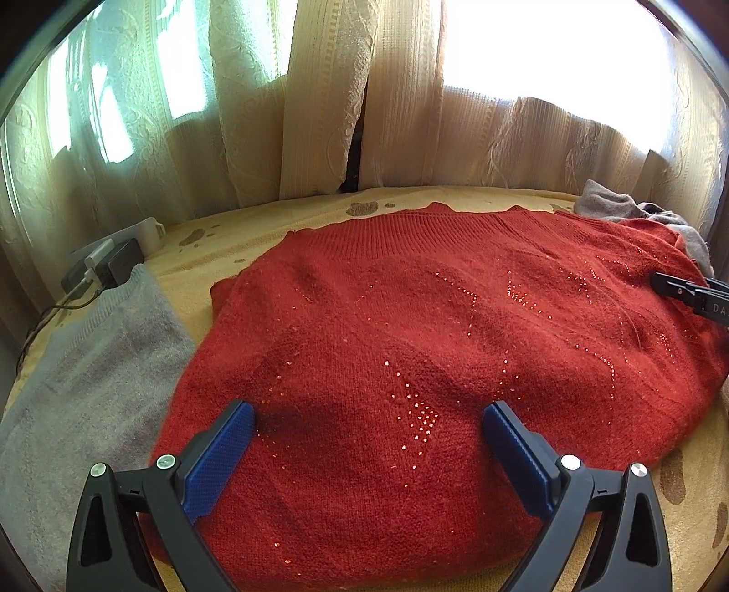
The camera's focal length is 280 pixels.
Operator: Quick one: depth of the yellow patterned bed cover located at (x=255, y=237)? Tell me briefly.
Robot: Looks like 11.0 in.
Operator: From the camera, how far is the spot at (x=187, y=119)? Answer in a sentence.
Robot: The spot at (x=187, y=119) sits about 9.9 in away.
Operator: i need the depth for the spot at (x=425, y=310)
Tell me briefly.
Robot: 6.2 in from the camera.
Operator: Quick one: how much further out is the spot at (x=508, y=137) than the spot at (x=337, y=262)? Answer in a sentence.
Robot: The spot at (x=508, y=137) sits 3.6 in further back.
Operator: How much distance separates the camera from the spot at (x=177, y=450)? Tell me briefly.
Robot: Close to 3.4 in.
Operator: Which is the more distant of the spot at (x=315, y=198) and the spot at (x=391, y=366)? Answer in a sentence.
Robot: The spot at (x=315, y=198) is further.
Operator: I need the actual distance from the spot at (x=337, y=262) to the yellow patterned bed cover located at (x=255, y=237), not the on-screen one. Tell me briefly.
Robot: approx 5.3 in
